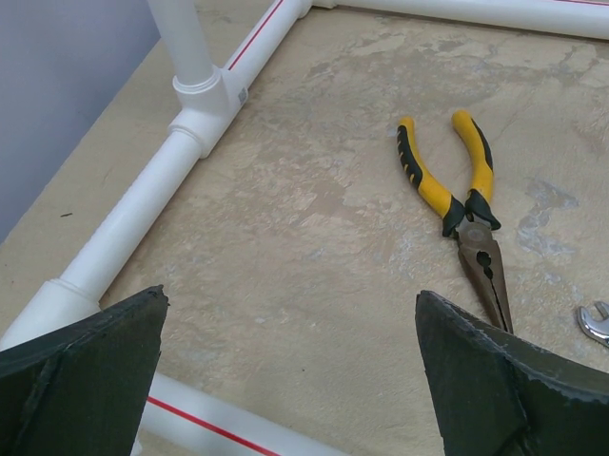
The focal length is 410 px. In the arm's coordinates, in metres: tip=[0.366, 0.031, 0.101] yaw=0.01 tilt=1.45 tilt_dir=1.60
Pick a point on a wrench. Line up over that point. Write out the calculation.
Wrench: pixel (607, 330)
Going straight down, the gripper lands at: (315, 365)
Error right in the image ≈ 0.150 m
Error up in the image ≈ 0.011 m
Image right, in the arm's axes = (cos(yaw), sin(yaw)) = (cos(0.01), sin(0.01)) = (1.000, 0.010)
Image up, in the arm's axes = (-sin(yaw), cos(yaw)) = (-0.010, 1.000)
Move = error right · image right + error up · image up = 0.150 · (1.000, 0.010) + 0.011 · (-0.010, 1.000) = (0.150, 0.012) m
Goal = tip + move = (0.366, 0.031) + (0.150, 0.012) = (0.516, 0.043) m
Length of the move = √(0.150² + 0.012²) = 0.150 m
Lined up before moving (within 0.02 m)? 0.150 ≥ 0.02, so no
